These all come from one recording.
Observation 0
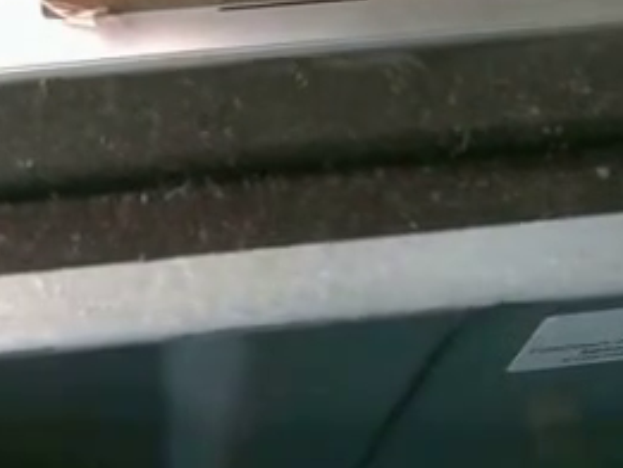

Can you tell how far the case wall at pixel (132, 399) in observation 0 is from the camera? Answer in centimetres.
around 10.9 centimetres
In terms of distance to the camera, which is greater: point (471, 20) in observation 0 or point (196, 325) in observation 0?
point (471, 20) in observation 0
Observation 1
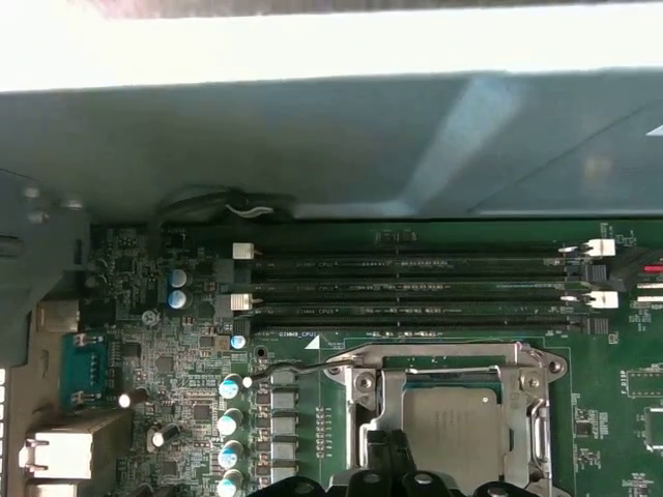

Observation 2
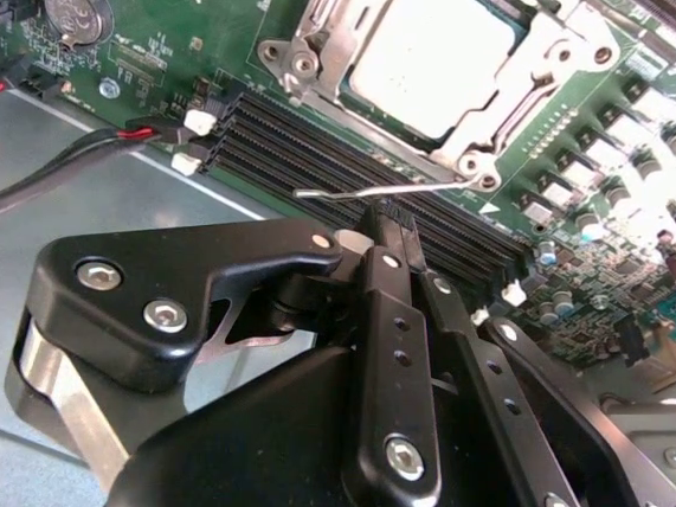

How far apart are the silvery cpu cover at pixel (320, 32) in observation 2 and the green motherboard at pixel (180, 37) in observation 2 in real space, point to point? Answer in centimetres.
around 5.3 centimetres
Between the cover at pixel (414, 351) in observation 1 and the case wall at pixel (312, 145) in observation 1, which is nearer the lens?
the case wall
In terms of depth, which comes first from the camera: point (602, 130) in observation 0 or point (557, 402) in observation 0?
point (602, 130) in observation 0
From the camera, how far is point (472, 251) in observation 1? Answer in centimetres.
around 17.7 centimetres
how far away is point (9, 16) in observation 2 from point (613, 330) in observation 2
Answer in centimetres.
around 28.0 centimetres
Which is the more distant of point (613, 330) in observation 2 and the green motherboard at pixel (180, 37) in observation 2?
point (613, 330) in observation 2
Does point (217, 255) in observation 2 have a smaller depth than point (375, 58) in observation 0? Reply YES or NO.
NO
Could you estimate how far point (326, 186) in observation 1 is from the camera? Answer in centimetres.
around 14.2 centimetres
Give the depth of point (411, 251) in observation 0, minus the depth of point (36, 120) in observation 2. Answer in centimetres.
-12.4 centimetres
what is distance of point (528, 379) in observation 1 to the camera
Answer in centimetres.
around 16.7 centimetres
